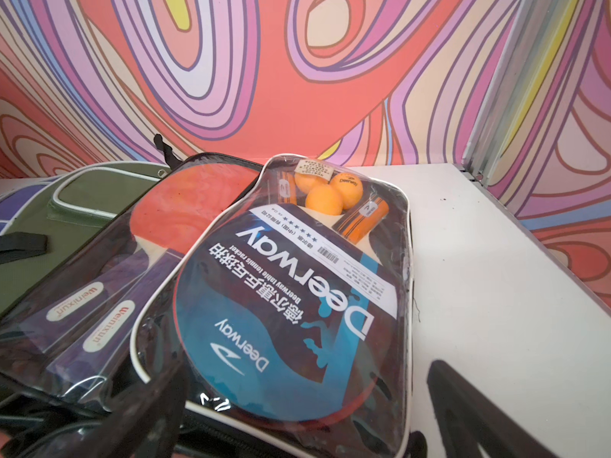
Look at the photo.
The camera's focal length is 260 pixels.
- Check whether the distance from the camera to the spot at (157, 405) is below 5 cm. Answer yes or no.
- No.
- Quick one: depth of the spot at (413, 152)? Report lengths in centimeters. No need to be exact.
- It's 45 cm away.
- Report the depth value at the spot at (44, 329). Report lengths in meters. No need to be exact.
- 0.17 m from the camera.
